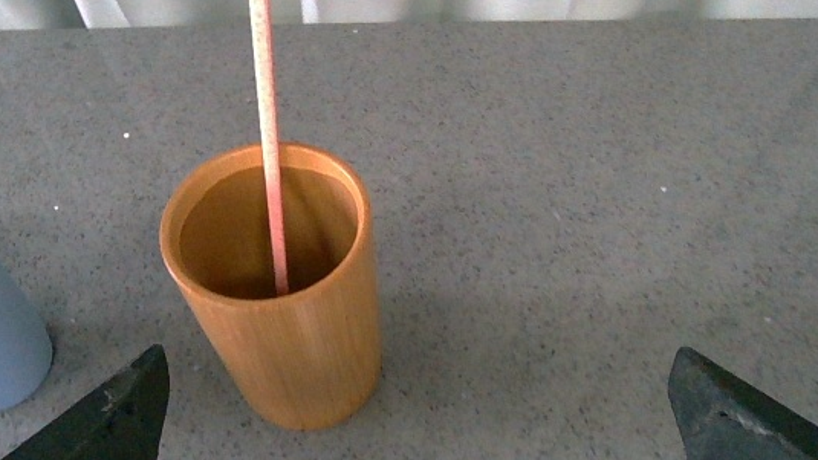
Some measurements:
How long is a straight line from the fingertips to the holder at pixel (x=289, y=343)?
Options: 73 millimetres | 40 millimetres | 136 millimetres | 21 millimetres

136 millimetres

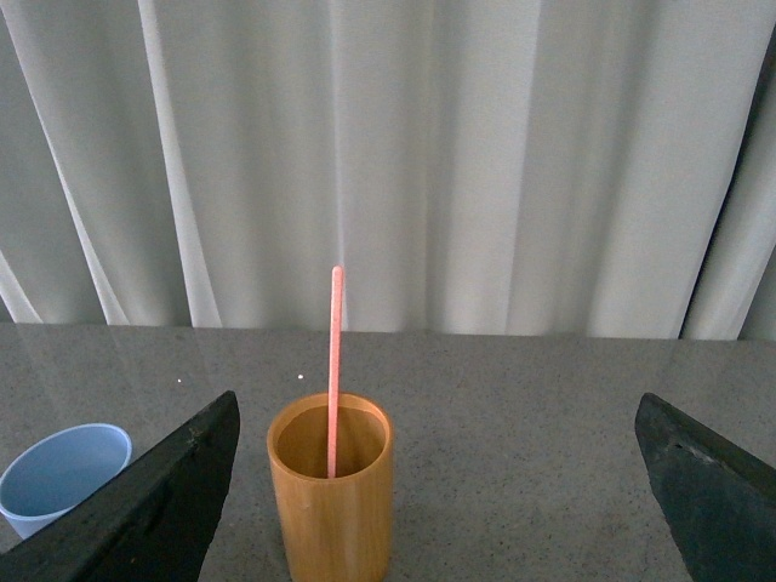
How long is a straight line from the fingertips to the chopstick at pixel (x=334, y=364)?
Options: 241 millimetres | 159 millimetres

241 millimetres

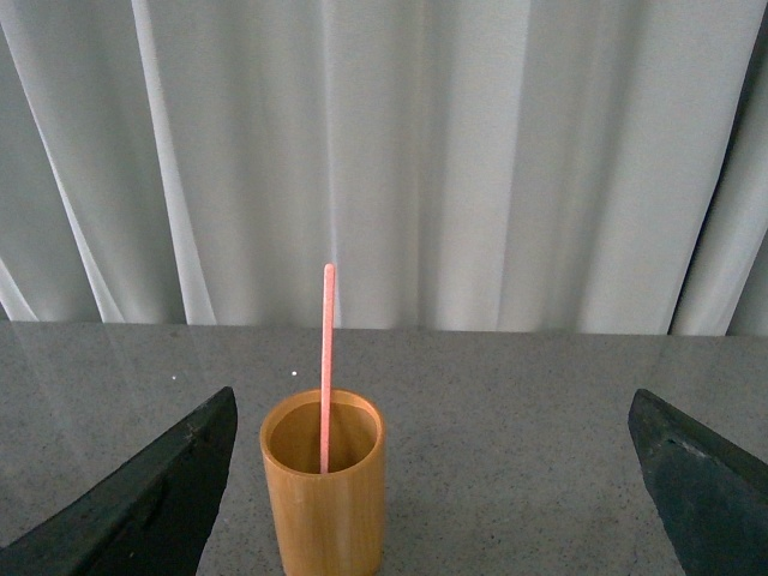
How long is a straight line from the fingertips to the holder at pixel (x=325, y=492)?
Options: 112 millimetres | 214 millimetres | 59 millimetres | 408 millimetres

214 millimetres

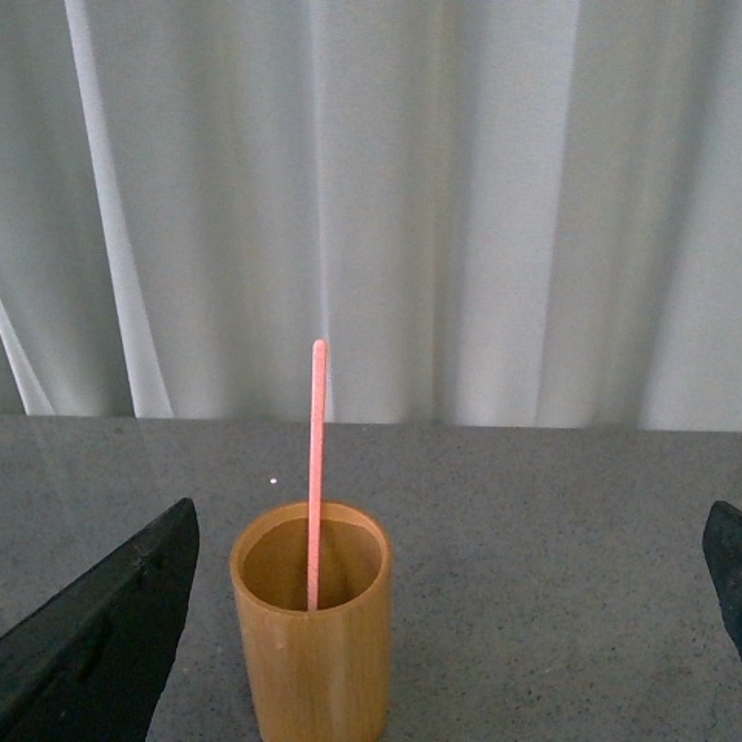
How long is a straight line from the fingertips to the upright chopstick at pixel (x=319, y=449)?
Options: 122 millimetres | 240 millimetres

240 millimetres

